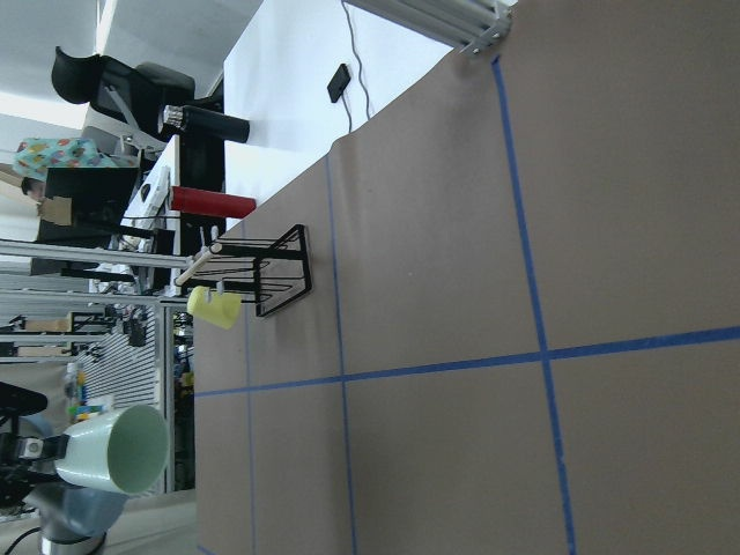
real distance the spot at (401,301) to the spot at (446,493): 250 mm
real distance the spot at (624,376) to the spot at (251,454): 809 mm
real distance the spot at (711,349) to the spot at (567,224): 173 mm
camera-to-spot at (624,376) distance: 475 mm
further back: the spot at (401,301) or the spot at (567,224): The spot at (401,301)
how much farther the spot at (251,454) is than the spot at (711,349): 657 mm
